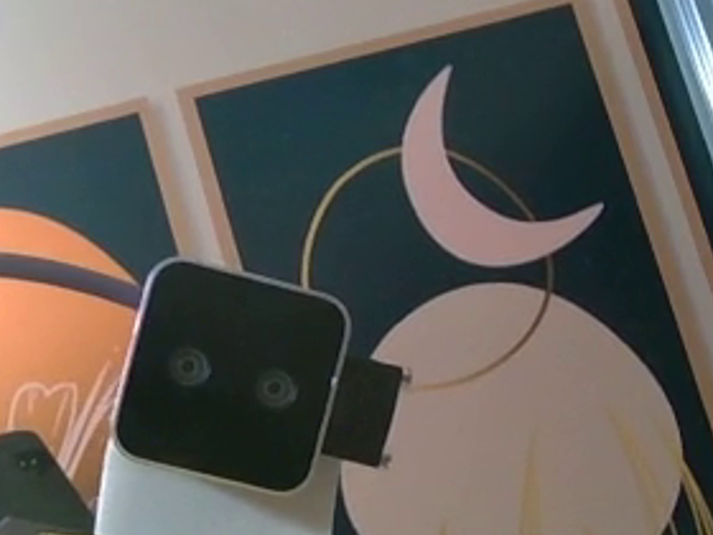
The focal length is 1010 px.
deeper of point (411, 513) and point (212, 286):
Point (411, 513).
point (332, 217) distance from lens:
768 millimetres.
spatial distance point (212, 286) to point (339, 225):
564 millimetres.
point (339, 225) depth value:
768 millimetres.
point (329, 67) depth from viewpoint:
790 millimetres.
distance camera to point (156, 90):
768 millimetres.
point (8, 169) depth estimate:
741 millimetres.
